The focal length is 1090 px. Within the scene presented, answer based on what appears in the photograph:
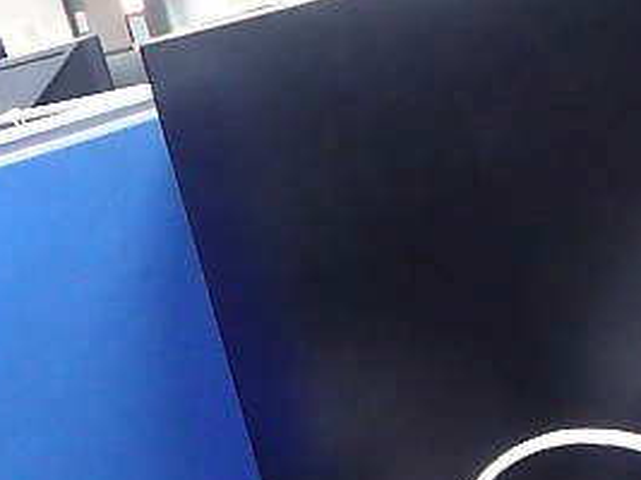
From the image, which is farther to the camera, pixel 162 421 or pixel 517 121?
pixel 162 421

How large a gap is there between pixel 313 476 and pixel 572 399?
179 millimetres

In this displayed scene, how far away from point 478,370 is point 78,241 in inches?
16.45

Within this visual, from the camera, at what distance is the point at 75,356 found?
837mm

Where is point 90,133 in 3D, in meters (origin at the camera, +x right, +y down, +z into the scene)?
(-0.179, -0.082, 0.858)

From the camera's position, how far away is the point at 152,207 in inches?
35.01

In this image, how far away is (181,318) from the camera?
2.974 feet

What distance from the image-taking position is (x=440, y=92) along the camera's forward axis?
0.49m

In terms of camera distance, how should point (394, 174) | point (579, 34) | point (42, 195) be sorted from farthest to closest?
point (42, 195), point (394, 174), point (579, 34)

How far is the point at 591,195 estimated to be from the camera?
1.523 ft

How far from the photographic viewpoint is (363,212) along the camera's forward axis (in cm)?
53.7

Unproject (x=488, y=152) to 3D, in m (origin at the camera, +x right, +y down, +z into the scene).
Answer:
(0.074, -0.038, 0.487)

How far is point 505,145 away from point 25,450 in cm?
48.5

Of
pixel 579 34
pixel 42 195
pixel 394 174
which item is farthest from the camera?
pixel 42 195

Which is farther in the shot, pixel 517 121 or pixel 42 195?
pixel 42 195

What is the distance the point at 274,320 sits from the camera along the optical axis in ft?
1.96

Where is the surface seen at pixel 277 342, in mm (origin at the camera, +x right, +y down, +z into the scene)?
(-24, 56, 599)

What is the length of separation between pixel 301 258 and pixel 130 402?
1.157 feet

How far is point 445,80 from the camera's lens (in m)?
0.49

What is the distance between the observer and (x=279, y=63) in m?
0.54

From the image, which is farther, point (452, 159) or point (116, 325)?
point (116, 325)

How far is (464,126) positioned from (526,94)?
33mm

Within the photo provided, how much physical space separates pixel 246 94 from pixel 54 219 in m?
0.32
